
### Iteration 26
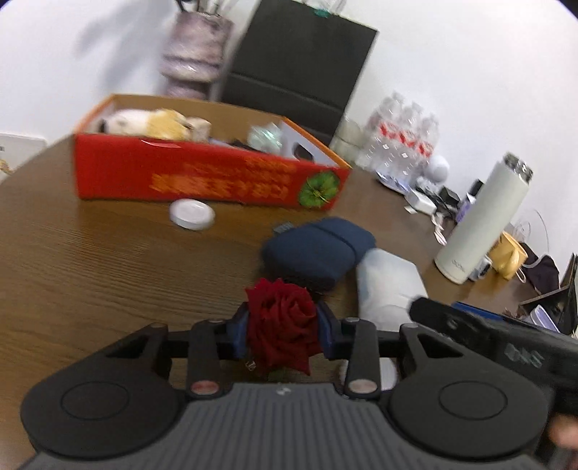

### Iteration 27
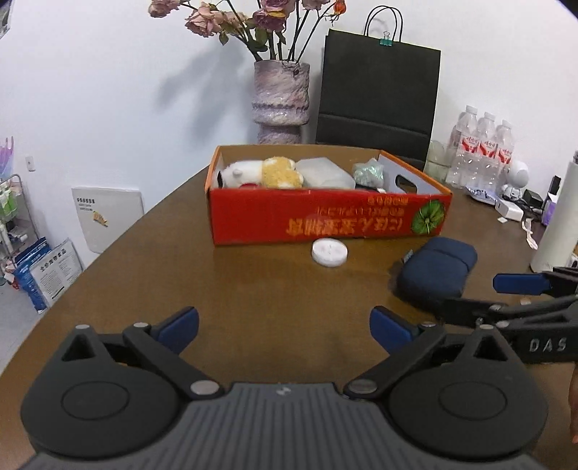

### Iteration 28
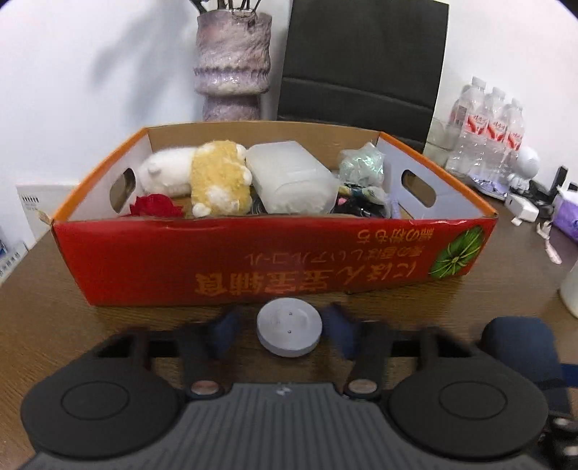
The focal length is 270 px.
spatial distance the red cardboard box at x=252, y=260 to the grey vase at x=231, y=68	32.6cm
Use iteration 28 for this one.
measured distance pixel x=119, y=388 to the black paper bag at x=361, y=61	43.8cm
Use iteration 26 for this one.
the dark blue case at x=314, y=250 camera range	21.9cm
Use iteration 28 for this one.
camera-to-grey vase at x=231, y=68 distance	33.0cm
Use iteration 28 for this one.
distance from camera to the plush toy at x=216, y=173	22.0cm
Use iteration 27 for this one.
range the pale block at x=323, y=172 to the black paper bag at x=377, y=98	25.6cm
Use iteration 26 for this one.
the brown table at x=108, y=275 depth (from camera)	16.7cm
